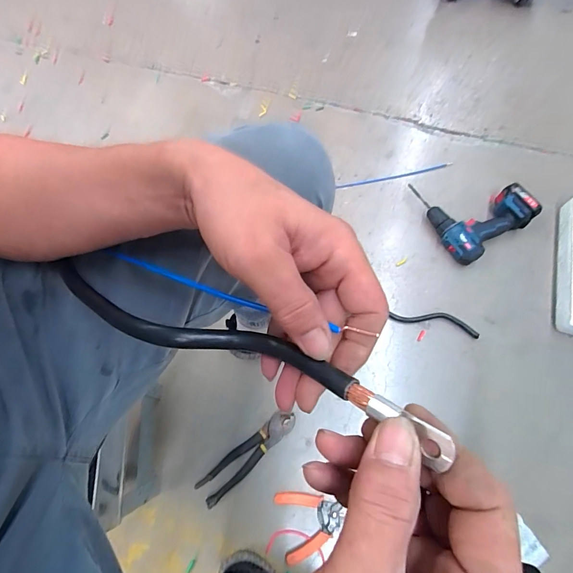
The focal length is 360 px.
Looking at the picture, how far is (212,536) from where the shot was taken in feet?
2.205

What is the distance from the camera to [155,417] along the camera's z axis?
0.711 metres

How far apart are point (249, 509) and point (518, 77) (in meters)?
1.302

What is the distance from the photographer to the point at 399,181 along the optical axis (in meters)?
0.905

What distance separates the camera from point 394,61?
3.553 feet

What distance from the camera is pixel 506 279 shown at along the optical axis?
0.806 m

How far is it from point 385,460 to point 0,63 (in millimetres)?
1576

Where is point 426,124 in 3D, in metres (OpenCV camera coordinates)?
(0.381, -0.442, 0.978)

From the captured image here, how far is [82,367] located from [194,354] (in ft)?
1.294

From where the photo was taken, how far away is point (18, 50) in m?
1.128

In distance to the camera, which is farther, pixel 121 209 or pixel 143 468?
pixel 143 468

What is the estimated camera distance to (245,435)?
0.706 meters

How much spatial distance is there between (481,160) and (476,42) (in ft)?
1.482

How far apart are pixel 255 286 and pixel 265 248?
0.067ft

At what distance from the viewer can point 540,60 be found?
1039 millimetres

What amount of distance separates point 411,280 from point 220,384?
1.572 feet

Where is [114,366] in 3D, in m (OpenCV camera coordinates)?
(-0.176, 0.082, 0.368)

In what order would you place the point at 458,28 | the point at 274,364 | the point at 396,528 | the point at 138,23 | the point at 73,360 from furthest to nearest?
the point at 138,23, the point at 458,28, the point at 73,360, the point at 274,364, the point at 396,528

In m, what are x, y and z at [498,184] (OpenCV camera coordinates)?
(0.530, -0.254, 0.897)

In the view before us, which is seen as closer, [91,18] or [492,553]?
[492,553]

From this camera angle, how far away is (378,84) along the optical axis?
3.332ft

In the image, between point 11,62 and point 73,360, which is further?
point 11,62

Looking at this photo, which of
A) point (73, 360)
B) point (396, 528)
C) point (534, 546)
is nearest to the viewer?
point (396, 528)
